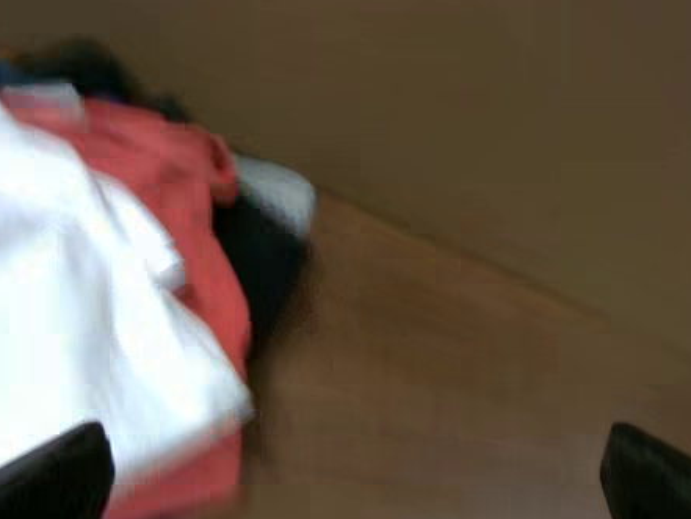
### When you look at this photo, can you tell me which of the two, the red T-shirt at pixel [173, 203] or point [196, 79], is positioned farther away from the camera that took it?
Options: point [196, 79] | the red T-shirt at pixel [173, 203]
point [196, 79]

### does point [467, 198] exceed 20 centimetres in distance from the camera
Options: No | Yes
Yes

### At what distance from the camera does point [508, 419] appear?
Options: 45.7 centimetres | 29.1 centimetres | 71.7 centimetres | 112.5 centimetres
45.7 centimetres

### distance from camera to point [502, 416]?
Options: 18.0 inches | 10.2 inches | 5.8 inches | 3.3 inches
18.0 inches

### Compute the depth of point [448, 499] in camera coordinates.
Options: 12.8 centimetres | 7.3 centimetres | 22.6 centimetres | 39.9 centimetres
39.9 centimetres

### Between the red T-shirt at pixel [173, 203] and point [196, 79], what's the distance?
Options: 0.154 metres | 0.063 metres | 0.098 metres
0.154 metres

